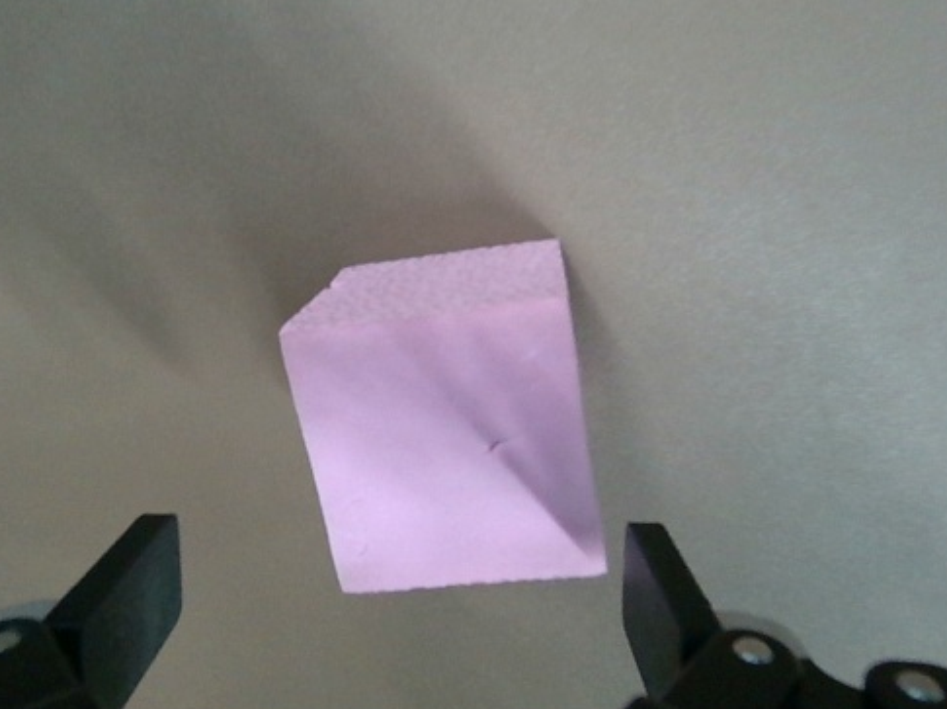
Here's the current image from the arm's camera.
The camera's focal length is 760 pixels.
[request] What gripper opening do I need for the pink block? Give it in centimetres.
[reply] 5.7 cm
